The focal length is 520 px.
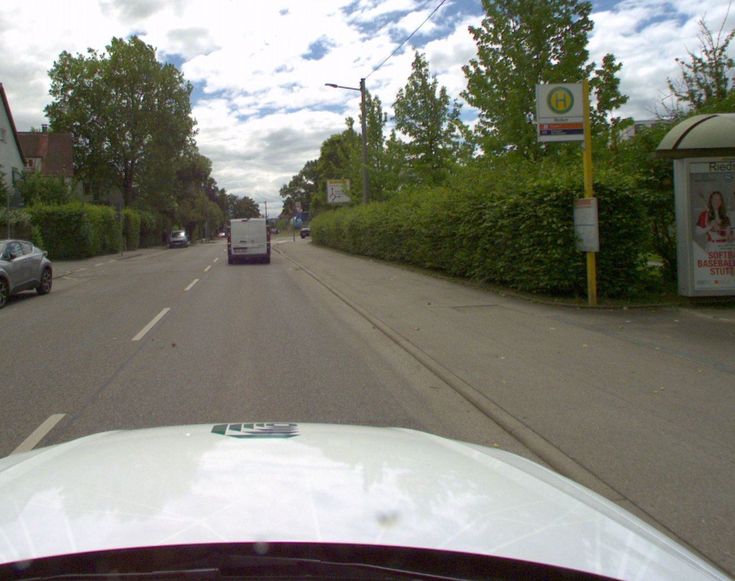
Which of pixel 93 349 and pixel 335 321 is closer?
pixel 93 349

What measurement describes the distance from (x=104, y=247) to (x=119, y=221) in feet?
10.2

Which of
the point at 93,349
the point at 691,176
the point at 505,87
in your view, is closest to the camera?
the point at 93,349

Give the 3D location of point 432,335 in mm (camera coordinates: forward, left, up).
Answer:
(7347, -756, -551)

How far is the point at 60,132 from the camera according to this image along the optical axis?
46.7 meters

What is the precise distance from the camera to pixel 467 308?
9.26m

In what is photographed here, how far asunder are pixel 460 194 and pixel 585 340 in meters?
6.59

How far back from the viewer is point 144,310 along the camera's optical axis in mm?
9295

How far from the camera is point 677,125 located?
8.43 meters

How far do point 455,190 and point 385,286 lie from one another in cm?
283

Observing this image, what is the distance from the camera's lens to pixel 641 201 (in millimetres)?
9733

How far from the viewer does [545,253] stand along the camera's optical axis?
981 cm

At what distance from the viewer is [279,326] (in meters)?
8.02

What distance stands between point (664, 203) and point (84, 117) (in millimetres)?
56545

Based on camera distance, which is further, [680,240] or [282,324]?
[680,240]

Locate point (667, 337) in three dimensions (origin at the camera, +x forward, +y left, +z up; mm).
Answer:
(7030, -3271, -466)

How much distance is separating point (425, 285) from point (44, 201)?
1200 inches

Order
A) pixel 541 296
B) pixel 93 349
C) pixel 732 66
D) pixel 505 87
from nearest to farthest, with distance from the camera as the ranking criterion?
pixel 93 349 → pixel 541 296 → pixel 505 87 → pixel 732 66

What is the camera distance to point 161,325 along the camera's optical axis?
25.6 ft

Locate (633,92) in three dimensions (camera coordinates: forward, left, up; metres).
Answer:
(14.21, -6.31, 4.85)

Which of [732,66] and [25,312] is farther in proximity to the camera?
[732,66]

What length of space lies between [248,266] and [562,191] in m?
12.4

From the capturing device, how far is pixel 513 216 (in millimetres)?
10365
